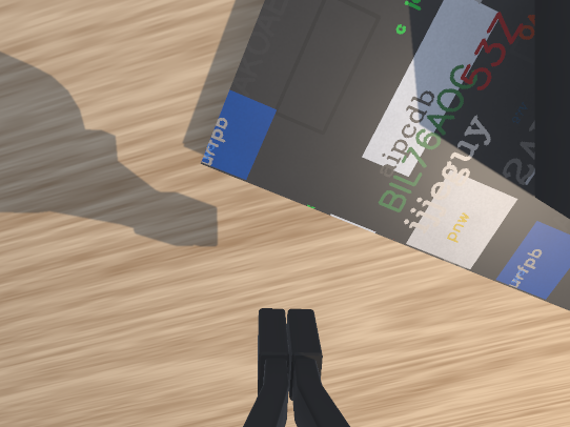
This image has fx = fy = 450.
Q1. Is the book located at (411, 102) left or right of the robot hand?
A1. right

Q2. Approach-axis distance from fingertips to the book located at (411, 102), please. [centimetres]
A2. 3.6

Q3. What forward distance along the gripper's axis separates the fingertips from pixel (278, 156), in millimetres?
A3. 36

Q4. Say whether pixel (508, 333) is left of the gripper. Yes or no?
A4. No.

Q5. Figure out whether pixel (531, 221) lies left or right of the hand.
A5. right

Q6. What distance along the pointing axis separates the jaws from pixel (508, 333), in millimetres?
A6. 47

